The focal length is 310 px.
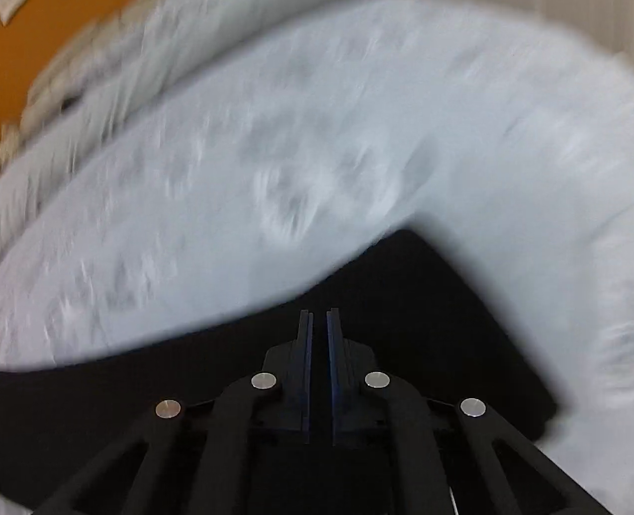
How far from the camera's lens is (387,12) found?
1.457 ft

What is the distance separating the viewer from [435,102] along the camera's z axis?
0.24 m

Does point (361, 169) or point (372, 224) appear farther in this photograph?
point (361, 169)

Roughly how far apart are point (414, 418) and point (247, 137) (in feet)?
1.08

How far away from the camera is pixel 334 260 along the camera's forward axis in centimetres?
19.4

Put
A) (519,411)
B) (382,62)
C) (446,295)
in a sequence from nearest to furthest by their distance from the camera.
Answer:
(519,411) → (446,295) → (382,62)

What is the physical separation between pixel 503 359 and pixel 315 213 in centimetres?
15.7

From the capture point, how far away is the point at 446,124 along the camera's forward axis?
0.734 feet

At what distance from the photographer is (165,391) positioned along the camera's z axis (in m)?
0.18

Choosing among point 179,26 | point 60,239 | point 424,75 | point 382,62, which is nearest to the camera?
point 424,75

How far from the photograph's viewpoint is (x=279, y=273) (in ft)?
0.67

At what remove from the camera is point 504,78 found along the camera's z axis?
0.23m

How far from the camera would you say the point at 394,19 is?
0.41 m

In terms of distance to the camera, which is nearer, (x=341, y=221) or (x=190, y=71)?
(x=341, y=221)

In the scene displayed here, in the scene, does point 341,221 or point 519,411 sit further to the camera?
point 341,221

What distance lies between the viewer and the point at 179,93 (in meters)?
0.60

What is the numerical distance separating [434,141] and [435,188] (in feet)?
0.17

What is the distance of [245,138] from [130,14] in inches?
64.19

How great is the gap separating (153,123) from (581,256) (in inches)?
27.82

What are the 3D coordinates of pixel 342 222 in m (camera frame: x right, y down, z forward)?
(0.017, -0.023, 0.208)

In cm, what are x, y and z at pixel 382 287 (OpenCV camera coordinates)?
(3.7, 1.7, 17.2)

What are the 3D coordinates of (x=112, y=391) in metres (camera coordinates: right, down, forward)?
(-0.166, 0.111, 0.192)

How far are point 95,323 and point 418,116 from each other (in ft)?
1.25
